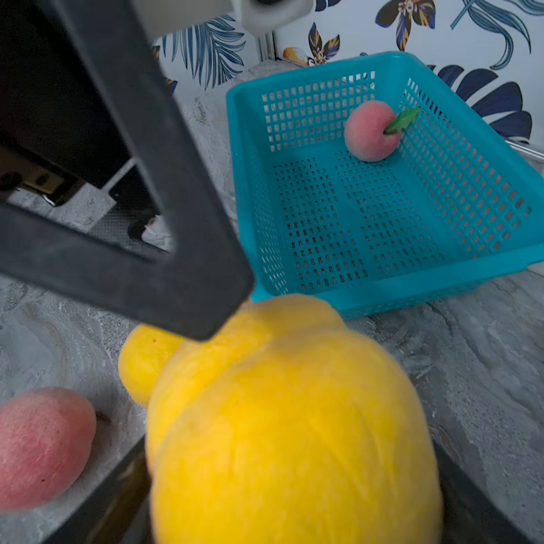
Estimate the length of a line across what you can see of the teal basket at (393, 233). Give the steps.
Actual size ≈ 25.9 cm
Opposite edges: (237, 212), (516, 153)
Size in pixels = √((516 − 237)² + (212 − 153)²) = 285 px
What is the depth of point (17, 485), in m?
0.212
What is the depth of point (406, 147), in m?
0.426
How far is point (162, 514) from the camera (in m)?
0.061
